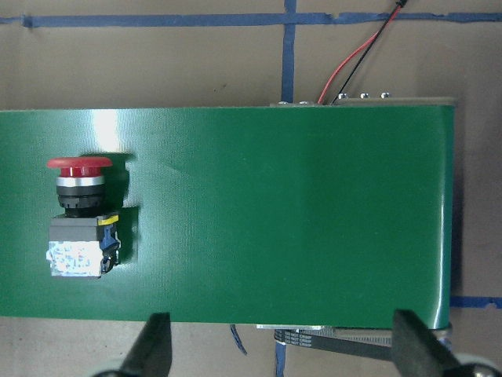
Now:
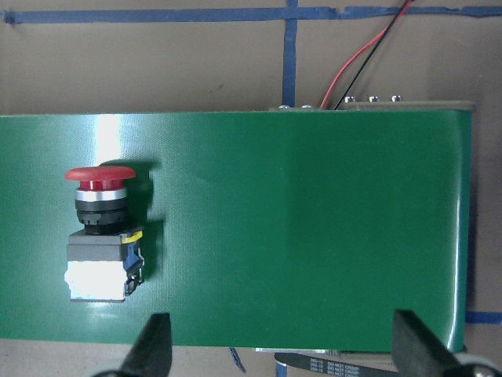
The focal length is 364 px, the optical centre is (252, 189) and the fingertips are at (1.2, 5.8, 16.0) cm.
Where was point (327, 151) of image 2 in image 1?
[321, 143]
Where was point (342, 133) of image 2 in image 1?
[335, 127]
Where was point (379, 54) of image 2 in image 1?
[371, 56]
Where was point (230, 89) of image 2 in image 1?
[232, 88]
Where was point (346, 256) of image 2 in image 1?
[338, 242]
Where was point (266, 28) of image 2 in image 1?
[266, 32]
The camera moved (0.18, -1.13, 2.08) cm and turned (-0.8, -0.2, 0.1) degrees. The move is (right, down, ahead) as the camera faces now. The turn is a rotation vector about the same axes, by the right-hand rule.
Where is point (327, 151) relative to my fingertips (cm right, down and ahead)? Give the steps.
Match in image 1: (321, 143)
Lens distortion: small
Corrected for the turn = (321, 143) rotated by (0.8, 0.2, -0.1) degrees = (322, 138)
Shift in y = 138 - 151 = -13 px
Pixels from centre = 138 - 189 = -51 px
Depth = (focal length × move down - pixels from centre × move ahead) / shift = (364 × (-1.13) - (-51) × 2.08) / (-13) = (-411.32 - (-106.08)) / (-13) = -305.24 / (-13) = 23.5 cm
Right of the camera = (x - centre x) × depth / focal length = (327 - 252) × 23.5 / 364 = 4.8 cm
Down from the camera = (y - centre y) × depth / focal length = (151 - 189) × 23.5 / 364 = -2.5 cm
From the fingertips = (right, down, depth) - fingertips = (4.8, -2.5, 23.5) - (1.2, 5.8, 16.0) = (3.6, -8.3, 7.5) cm
Between the fingers? no
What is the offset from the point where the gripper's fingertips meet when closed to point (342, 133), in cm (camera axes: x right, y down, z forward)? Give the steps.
Match in image 1: (335, 127)
Lens distortion: small, but there's too little parallax to triangulate reliably
Depth by eye ≈ 22.4 cm
Right of the camera = (x - centre x) × depth / focal length = (342 - 252) × 22.4 / 364 = 5.5 cm
Down from the camera = (y - centre y) × depth / focal length = (133 - 189) × 22.4 / 364 = -3.4 cm
From the fingertips = (right, down, depth) - fingertips = (5.5, -3.4, 22.4) - (1.2, 5.8, 16.0) = (4.3, -9.2, 6.4) cm
Between the fingers? no
